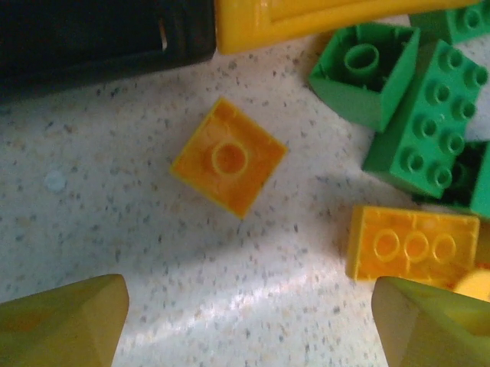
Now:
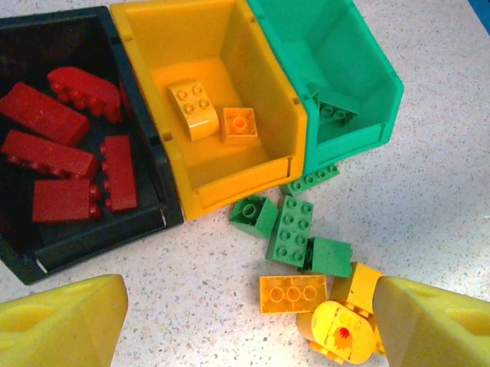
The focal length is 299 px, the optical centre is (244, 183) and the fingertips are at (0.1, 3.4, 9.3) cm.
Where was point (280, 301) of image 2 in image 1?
[391, 258]
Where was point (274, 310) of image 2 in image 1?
[376, 274]
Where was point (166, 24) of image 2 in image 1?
out of view
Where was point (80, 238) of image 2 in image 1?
out of view
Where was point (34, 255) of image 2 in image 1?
out of view
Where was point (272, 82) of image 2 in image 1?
out of view
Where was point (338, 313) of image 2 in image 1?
out of view
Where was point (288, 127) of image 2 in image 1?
out of view
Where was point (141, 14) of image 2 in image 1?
out of view
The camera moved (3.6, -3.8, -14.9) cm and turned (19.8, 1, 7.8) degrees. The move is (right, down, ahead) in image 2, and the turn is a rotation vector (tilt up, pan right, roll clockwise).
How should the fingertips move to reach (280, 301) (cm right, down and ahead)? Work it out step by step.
In image 1: (391, 258)
Lens distortion: small
Without the rotation = (391, 258) rotated by (-19.8, -1, -7.8) degrees = (424, 357)
Disparity in x = 424 − 280 = 144 px
Pixels from centre = 424 − 244 = 180 px
Depth = (focal length × move right − pixels from centre × move ahead) / disparity = (299 × 3.6 − 180 × (-14.9)) / 144 = (1076.4 − (-2682)) / 144 = 3758.4 / 144 = 26.1 cm
Right of the camera = (x − centre x) × depth / focal length = (280 − 244) × 26.1 / 299 = 3.1 cm
Down from the camera = (y − centre y) × depth / focal length = (301 − 183) × 26.1 / 299 = 10.3 cm
Offset = (right, down, depth) − fingertips = (3.1, 10.3, 26.1) − (0.1, 3.4, 9.3) = (3.0, 6.9, 16.8) cm
Is that point where the fingertips would close? no
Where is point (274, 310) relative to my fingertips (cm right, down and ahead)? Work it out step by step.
In image 1: (376, 274)
Lens distortion: small
Without the rotation = (376, 274) rotated by (-19.8, -1, -7.8) degrees = (413, 380)
Disparity in x = 413 − 274 = 139 px
Pixels from centre = 413 − 244 = 169 px
Depth = (focal length × move right − pixels from centre × move ahead) / disparity = (299 × 3.6 − 169 × (-14.9)) / 139 = (1076.4 − (-2518.1)) / 139 = 3594.5 / 139 = 25.9 cm
Right of the camera = (x − centre x) × depth / focal length = (274 − 244) × 25.9 / 299 = 2.6 cm
Down from the camera = (y − centre y) × depth / focal length = (310 − 183) × 25.9 / 299 = 11.0 cm
Offset = (right, down, depth) − fingertips = (2.6, 11.0, 25.9) − (0.1, 3.4, 9.3) = (2.5, 7.6, 16.6) cm
Is that point where the fingertips would close? no
